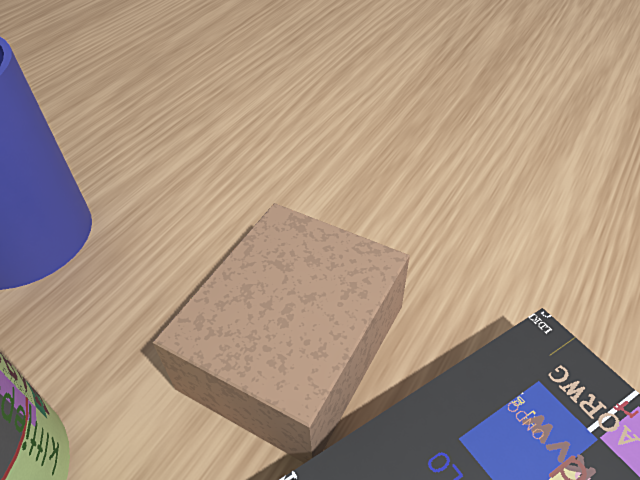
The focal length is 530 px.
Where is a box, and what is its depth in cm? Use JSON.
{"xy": [286, 329], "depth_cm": 19.7}
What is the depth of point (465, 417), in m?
0.187
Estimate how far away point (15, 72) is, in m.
0.221
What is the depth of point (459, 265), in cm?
26.5
